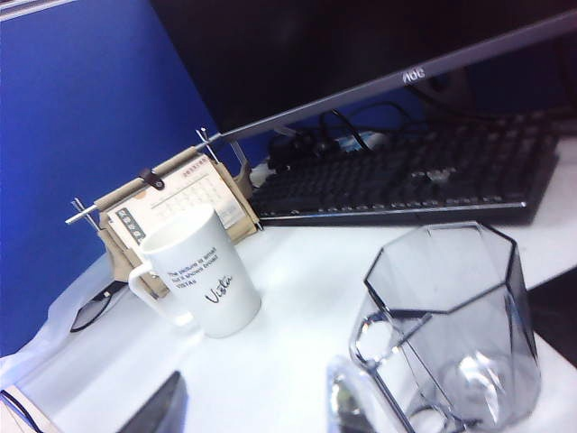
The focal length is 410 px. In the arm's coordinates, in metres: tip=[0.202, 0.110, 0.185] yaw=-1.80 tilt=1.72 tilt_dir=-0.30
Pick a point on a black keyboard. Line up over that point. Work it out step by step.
Black keyboard: pixel (473, 170)
Spot straight below the gripper: below the picture
Offset right in the picture ≈ 0.151 m
Offset up in the picture ≈ 0.329 m
Picture right, in the arm's axes = (cos(yaw), sin(yaw)) = (cos(-1.80), sin(-1.80)) = (-0.227, -0.974)
Picture up, in the arm's axes = (-sin(yaw), cos(yaw)) = (0.974, -0.227)
Move = offset right × picture right + offset up × picture up = 0.151 × (-0.227, -0.974) + 0.329 × (0.974, -0.227) = (0.286, -0.222) m
Goal = tip + move = (0.202, 0.110) + (0.286, -0.222) = (0.488, -0.112) m
Length of the move = √(0.286² + (-0.222)²) = 0.362 m
Already lined up (within 0.02 m)? 0.362 ≥ 0.02, so no
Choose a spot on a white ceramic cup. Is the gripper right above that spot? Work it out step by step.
White ceramic cup: pixel (191, 253)
Spot straight below the gripper: below the picture
Offset right in the picture ≈ -0.126 m
Offset up in the picture ≈ 0.266 m
Picture right, in the arm's axes = (cos(yaw), sin(yaw)) = (cos(-1.80), sin(-1.80)) = (-0.227, -0.974)
Picture up, in the arm's axes = (-sin(yaw), cos(yaw)) = (0.974, -0.227)
Move = offset right × picture right + offset up × picture up = -0.126 × (-0.227, -0.974) + 0.266 × (0.974, -0.227) = (0.288, 0.062) m
Goal = tip + move = (0.202, 0.110) + (0.288, 0.062) = (0.490, 0.172) m
Length of the move = √(0.288² + 0.062²) = 0.295 m
Lined up (within 0.02 m)? 0.295 ≥ 0.02, so no
